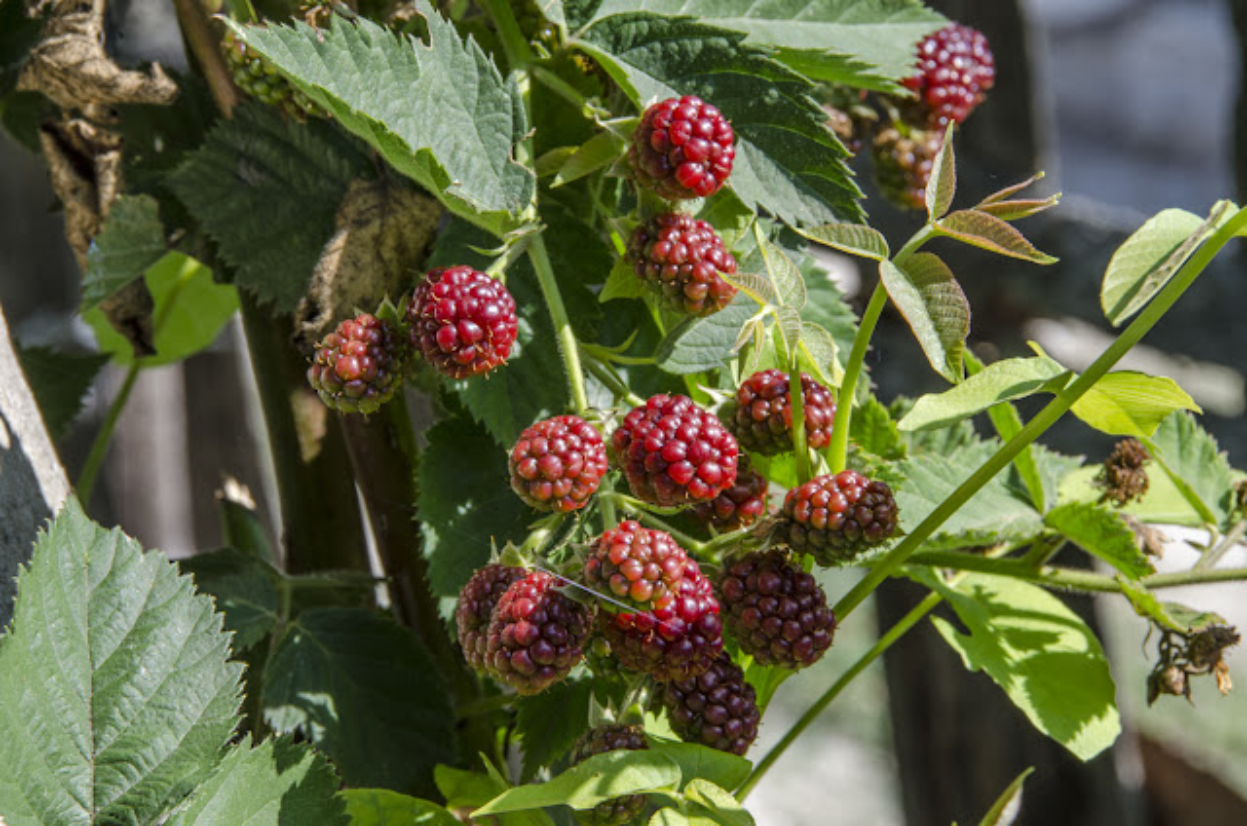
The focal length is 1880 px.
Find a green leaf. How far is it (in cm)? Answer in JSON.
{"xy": [415, 106], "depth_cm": 31.9}
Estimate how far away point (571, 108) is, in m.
0.36
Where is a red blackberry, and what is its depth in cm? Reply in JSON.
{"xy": [675, 452], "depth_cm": 29.8}
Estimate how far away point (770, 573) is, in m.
0.30
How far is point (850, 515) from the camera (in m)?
0.30
